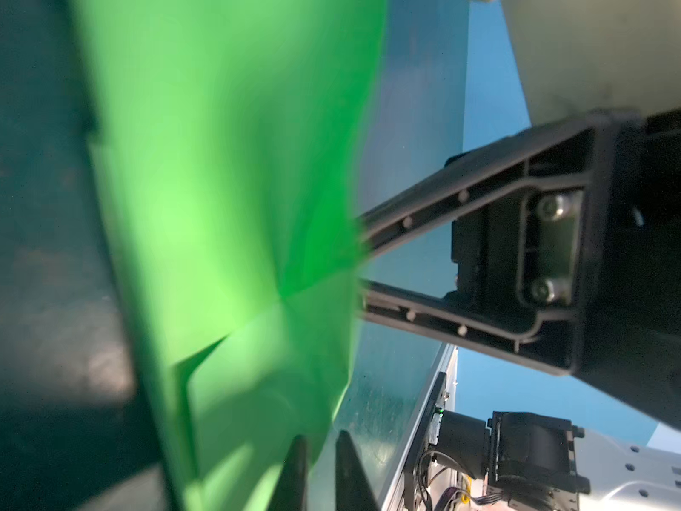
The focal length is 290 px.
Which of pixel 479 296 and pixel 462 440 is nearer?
pixel 479 296

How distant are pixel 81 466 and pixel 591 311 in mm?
128

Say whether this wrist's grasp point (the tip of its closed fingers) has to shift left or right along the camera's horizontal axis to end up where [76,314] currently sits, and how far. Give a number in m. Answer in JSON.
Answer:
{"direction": "left", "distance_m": 0.043}

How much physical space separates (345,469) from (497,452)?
0.32 metres

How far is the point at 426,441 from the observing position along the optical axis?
0.32 meters

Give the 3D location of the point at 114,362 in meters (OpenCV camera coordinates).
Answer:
(-0.048, 0.021, 0.057)

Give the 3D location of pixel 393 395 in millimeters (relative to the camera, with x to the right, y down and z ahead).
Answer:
(43, 108, 234)

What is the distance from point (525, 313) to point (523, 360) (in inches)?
0.56

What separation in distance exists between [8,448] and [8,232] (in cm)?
3.4

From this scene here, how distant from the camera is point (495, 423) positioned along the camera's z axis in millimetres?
332

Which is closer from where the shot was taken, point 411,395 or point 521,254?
point 521,254

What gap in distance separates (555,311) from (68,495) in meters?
0.12

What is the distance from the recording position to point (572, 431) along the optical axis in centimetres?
29.9

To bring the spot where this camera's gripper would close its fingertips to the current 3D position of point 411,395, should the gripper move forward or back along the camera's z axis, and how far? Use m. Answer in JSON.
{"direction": "forward", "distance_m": 0.196}

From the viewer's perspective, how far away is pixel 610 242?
8.4 centimetres

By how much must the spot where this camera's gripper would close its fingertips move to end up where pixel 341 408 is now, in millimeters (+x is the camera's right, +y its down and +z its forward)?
(7, 24, 61)

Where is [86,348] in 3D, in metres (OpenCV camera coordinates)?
(-0.050, 0.017, 0.052)

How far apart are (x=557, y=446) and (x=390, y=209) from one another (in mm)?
341

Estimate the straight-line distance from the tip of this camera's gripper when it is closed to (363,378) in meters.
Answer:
0.09

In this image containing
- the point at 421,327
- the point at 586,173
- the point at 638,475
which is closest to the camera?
the point at 586,173

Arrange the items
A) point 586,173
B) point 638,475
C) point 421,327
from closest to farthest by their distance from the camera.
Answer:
point 586,173, point 421,327, point 638,475

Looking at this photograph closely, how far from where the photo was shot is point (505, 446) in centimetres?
30.7

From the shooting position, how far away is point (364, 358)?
6.97 inches

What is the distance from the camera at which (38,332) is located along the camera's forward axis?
4.6 cm

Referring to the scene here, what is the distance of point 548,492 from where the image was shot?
0.27m

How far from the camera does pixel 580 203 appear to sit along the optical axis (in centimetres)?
7.9

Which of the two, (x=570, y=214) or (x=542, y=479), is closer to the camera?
(x=570, y=214)
